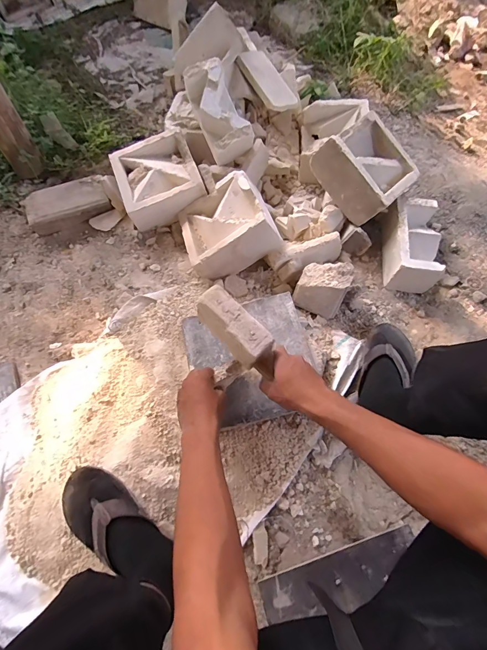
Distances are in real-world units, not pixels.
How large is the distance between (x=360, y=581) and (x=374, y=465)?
0.212 m

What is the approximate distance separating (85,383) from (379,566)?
0.603m

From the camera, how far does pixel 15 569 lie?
0.598 metres

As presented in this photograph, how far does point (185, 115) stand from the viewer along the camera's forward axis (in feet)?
3.019

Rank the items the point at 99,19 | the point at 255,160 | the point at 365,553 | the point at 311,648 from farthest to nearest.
the point at 99,19
the point at 255,160
the point at 365,553
the point at 311,648

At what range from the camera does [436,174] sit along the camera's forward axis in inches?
37.53

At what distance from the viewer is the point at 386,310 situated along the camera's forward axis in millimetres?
808

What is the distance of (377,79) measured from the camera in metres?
1.125

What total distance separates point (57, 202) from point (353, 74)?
1.016 meters

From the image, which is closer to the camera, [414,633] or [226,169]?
[414,633]

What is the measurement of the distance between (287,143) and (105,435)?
0.925 metres

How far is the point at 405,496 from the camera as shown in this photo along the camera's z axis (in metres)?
0.381

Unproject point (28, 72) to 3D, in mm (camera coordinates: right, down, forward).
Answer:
(-588, -689, 941)

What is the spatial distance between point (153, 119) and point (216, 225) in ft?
1.935

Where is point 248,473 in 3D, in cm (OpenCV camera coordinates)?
(1.0, 27.6, 64.2)

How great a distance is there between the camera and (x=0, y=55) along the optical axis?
3.030ft

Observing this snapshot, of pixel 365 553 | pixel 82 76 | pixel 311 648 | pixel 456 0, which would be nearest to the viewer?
pixel 311 648

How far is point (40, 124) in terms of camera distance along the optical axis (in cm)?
98.1

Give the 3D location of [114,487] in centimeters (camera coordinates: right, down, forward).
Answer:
(-21.6, 27.3, 57.9)

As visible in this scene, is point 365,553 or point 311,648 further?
point 365,553

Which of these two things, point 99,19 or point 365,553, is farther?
point 99,19

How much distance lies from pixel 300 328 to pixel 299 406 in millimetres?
241

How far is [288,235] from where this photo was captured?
0.859 meters
